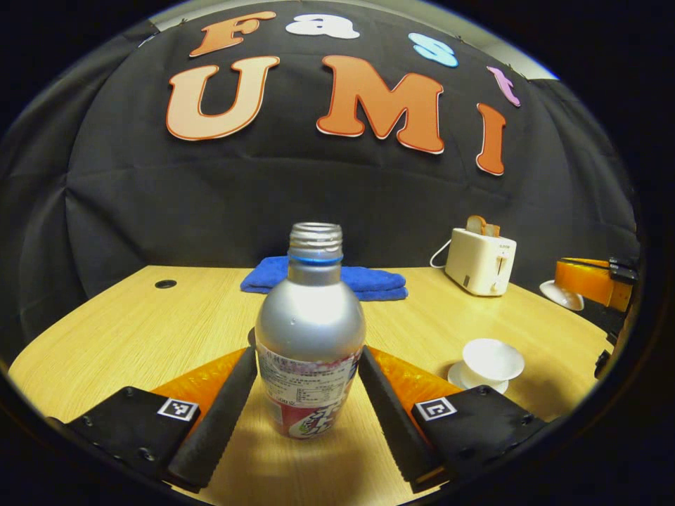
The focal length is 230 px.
the point at (118, 335) range from camera - 187 mm.
the point at (224, 398) range from camera - 74 mm.
the point at (134, 310) range from camera - 265 mm.
the point at (193, 214) range from camera - 444 mm.
the point at (234, 407) range from camera - 80 mm.
